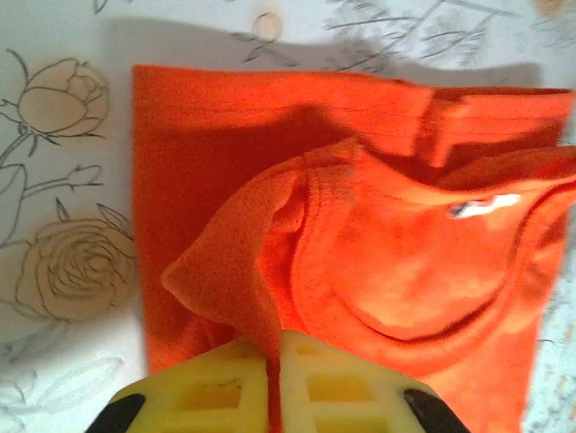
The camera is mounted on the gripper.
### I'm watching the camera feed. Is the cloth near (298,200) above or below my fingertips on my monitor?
above

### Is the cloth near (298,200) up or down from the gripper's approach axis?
up

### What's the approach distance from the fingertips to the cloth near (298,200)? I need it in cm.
around 3.0 cm

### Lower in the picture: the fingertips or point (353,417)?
point (353,417)

